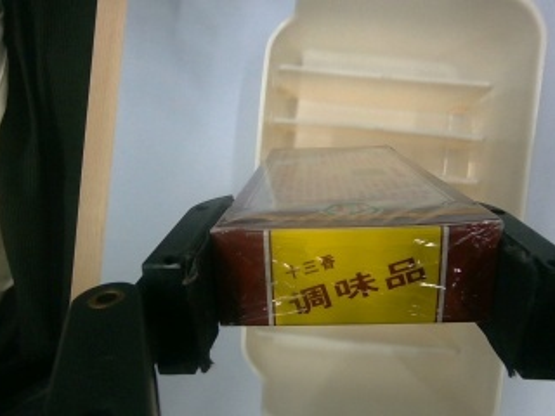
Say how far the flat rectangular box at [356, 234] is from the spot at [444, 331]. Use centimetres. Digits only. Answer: 19.1
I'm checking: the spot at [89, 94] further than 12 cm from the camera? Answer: yes
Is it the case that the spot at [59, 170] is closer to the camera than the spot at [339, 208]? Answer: no
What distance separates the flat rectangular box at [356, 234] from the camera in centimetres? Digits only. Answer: 7.4
